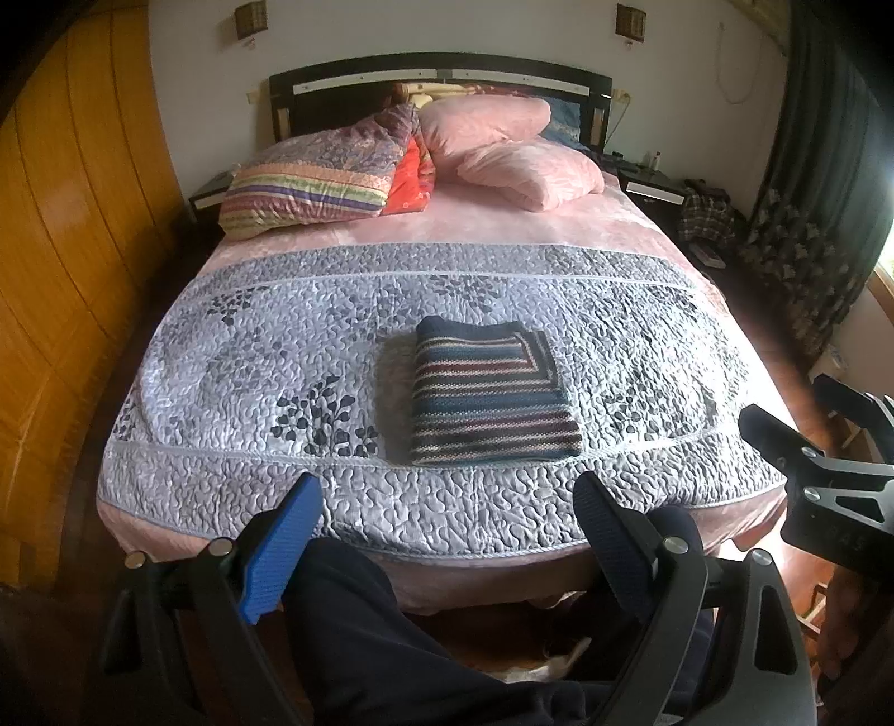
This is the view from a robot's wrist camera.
Planning a pinch grasp: is the striped sweater narrower than the 7 in finger gap? Return a boolean.
=> false
How far is it from the striped sweater at (489, 394) over to the grey quilt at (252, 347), in inches?
=> About 20.1 in.
